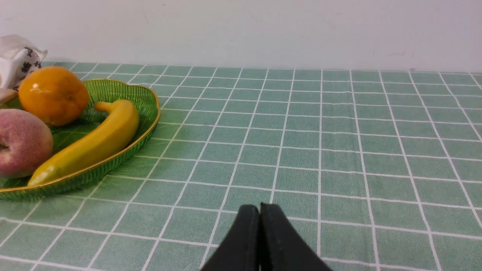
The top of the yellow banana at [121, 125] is 3.7 centimetres above the tabletop.
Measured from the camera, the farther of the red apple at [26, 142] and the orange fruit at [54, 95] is the orange fruit.
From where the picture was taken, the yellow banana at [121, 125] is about 41.5 centimetres away.
